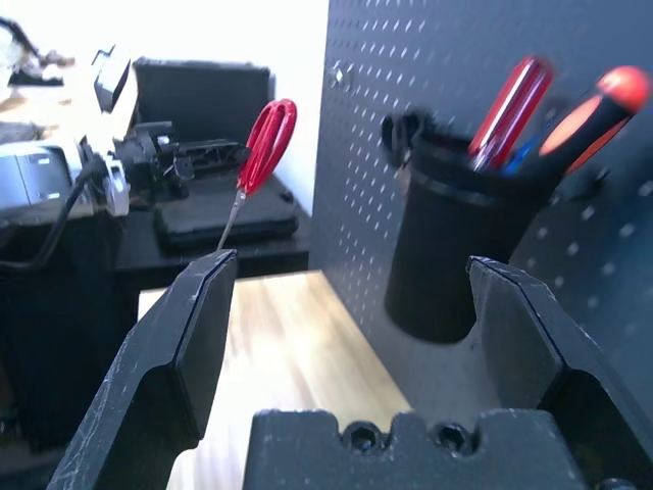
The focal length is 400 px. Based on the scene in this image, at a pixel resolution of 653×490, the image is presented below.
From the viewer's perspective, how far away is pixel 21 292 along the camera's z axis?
0.754 metres

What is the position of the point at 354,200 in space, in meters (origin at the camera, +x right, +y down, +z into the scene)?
(0.047, -0.056, 0.544)

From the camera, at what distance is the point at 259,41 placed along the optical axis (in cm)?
142.9

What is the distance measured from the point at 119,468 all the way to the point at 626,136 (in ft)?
0.867

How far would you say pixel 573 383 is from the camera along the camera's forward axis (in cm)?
7.7

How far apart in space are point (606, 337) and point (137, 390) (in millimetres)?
259

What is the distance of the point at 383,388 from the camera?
471 millimetres

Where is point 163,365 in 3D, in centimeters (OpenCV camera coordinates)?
(-3.0, 2.4, 7.7)

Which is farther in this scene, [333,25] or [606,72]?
[333,25]

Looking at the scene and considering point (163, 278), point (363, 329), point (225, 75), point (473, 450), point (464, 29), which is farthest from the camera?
point (225, 75)

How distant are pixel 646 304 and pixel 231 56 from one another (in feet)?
5.046

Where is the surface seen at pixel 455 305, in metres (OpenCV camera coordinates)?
(0.079, 0.037, 0.236)

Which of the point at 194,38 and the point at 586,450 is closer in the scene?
the point at 586,450

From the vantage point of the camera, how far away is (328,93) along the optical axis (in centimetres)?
60.0

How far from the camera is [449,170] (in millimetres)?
201

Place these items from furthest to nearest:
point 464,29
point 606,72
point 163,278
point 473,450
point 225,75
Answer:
point 225,75, point 163,278, point 464,29, point 606,72, point 473,450

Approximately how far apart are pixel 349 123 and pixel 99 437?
1.695 feet

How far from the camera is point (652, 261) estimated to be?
0.682 ft

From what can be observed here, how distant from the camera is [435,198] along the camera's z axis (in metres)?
0.212

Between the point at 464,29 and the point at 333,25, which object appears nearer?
the point at 464,29

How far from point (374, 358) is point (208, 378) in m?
0.444

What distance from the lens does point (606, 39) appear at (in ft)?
0.721

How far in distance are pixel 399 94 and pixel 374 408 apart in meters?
0.339
